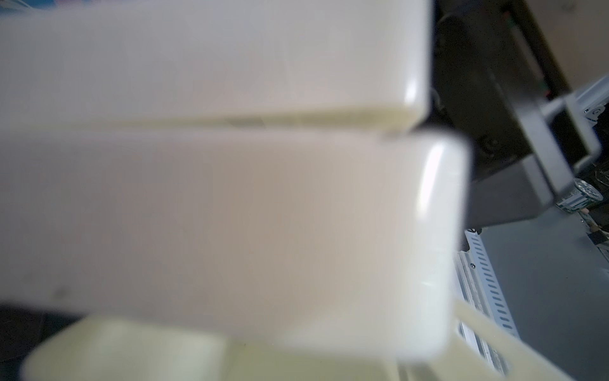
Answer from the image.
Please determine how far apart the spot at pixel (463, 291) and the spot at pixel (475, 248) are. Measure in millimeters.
113
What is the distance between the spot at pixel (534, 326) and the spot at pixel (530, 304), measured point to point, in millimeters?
38
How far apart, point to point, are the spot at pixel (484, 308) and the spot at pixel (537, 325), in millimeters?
102
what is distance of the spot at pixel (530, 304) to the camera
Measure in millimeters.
379
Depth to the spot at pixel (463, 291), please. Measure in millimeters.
364
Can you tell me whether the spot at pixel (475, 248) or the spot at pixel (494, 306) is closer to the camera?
spot at pixel (494, 306)
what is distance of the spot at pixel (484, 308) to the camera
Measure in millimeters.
351
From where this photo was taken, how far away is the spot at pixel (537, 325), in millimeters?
357
